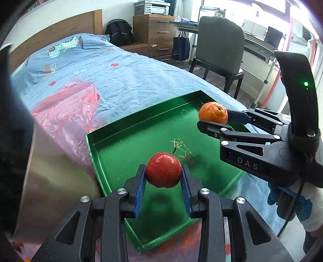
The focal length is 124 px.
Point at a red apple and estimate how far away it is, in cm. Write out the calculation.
Pixel: (163, 172)
Opposite edges: (145, 169), (181, 170)
Apparent size = sqrt((181 - 145)^2 + (170 - 169)^2) = 36 px
Actual size ≈ 3.1 cm
Depth = focal length * actual size / apparent size = 124 * 3.1 / 36 = 10.7 cm
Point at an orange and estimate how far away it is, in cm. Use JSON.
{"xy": [213, 115], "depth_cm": 15.4}
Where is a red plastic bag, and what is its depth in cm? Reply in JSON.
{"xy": [67, 109], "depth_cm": 28.1}
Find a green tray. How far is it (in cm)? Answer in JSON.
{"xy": [125, 129], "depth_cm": 25.6}
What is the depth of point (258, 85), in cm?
102.8
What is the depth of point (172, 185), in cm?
10.2
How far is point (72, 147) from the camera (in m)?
0.200
